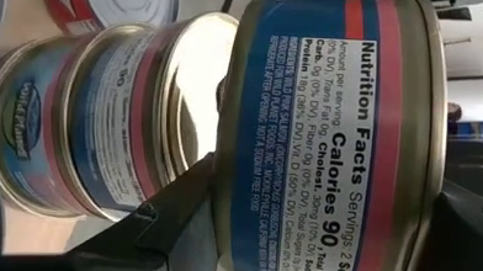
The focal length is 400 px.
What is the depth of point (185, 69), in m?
0.13
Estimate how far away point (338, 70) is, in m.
0.08
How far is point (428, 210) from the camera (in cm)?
7.8
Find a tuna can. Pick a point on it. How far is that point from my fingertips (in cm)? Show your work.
Where the fingertips would meet: pixel (310, 172), depth ≈ 10.9 cm
Tuna can: pixel (332, 123), depth ≈ 8.2 cm
Forward = object depth − fingertip depth = 8.2 − 10.9 = -2.7 cm
Right of the fingertips ≈ 0.2 cm
Down from the fingertips ≈ -1.4 cm
Straight-line distance = √(forward² + right² + down²) = √((-2.7)² + 0.2² + (-1.4)²) = 3.0 cm
